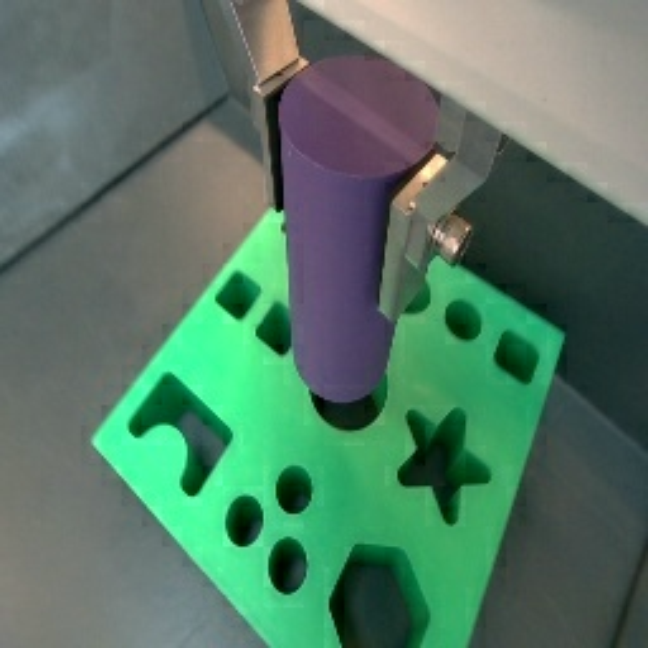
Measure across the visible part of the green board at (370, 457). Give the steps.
Real span ≈ 24.2 cm
Edge pixels: (136, 383), (512, 503)
Span in pixels = sqrt((512 - 136)^2 + (503 - 383)^2) = 395 px
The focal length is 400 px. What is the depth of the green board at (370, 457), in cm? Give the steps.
Distance from the camera = focal length * real span / span in pixels = 400 * 24.2 / 395 = 24.5 cm
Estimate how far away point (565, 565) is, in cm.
26.0
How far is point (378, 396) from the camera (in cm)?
28.5
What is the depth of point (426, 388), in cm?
25.8
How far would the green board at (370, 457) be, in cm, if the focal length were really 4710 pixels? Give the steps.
Distance from the camera = focal length * real span / span in pixels = 4710 * 24.2 / 395 = 288.6 cm
